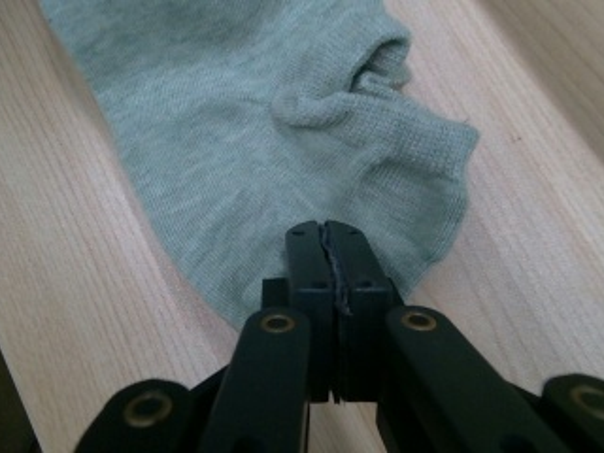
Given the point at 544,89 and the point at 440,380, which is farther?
the point at 544,89

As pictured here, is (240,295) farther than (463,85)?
No

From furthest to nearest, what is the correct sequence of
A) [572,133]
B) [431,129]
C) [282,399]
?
[572,133] → [431,129] → [282,399]

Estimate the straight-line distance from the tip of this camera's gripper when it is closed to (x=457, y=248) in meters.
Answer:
0.038

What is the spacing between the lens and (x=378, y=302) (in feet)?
0.219

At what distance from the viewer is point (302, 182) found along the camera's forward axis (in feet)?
0.344

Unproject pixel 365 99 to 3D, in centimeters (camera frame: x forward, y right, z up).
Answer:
(10.1, 1.5, 3.1)

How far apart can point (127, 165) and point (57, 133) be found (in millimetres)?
32

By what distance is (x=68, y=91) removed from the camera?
126 mm

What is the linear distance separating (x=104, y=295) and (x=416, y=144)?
0.094 m

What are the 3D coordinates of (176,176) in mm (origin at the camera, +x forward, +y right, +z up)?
(107, -33, 13)

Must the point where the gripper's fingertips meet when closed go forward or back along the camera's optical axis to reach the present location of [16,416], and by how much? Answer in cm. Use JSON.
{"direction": "forward", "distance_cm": 3.1}

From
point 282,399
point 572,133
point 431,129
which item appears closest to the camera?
point 282,399

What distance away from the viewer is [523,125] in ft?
0.392

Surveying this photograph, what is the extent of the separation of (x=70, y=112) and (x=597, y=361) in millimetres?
166

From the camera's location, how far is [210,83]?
0.359 ft

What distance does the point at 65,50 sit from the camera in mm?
128

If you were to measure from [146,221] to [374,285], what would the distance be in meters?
0.078

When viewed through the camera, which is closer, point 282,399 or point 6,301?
point 282,399

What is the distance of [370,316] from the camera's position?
67 mm

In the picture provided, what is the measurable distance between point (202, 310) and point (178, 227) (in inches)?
1.02

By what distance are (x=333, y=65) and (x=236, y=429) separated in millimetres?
89

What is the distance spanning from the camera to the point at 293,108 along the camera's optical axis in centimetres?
10.5

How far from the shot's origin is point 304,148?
10.6cm

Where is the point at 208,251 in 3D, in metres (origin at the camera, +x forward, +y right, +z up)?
(0.102, -0.023, -0.006)

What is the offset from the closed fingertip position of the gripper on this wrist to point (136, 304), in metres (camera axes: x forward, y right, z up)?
(0.002, -0.052, -0.016)

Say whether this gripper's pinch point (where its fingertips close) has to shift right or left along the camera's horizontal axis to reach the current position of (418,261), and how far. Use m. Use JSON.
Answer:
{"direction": "right", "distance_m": 0.023}
